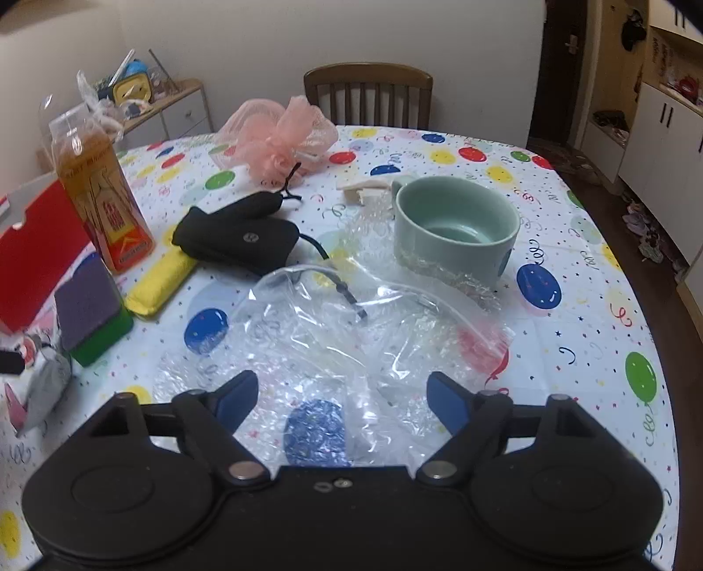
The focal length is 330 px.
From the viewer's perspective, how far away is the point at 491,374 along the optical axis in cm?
19.5

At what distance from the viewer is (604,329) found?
0.693ft

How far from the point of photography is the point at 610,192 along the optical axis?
172.8 cm

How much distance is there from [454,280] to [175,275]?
22.8 cm

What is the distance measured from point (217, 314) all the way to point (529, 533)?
0.248 metres

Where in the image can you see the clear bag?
[343,325]

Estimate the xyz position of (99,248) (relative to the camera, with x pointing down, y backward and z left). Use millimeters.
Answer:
(-52, -263, 252)

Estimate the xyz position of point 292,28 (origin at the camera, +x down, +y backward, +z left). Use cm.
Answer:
(-93.0, -82.8, 17.9)

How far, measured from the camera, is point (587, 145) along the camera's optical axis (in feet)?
6.368

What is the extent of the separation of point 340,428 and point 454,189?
0.189 metres

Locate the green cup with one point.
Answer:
(456, 233)

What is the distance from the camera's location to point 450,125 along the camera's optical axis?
1.045 meters

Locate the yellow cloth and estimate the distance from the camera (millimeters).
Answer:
[161, 281], 254 millimeters

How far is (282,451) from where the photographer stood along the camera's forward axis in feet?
0.570

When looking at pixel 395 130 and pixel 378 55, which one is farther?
pixel 378 55

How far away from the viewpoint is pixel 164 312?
9.88 inches

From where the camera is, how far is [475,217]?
0.778 feet

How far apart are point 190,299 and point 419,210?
20.2cm

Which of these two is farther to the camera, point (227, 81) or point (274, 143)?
point (227, 81)

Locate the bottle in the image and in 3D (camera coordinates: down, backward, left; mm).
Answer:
(101, 193), at (-99, -234, 229)

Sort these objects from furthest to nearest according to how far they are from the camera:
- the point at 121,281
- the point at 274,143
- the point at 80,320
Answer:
the point at 274,143 > the point at 121,281 > the point at 80,320
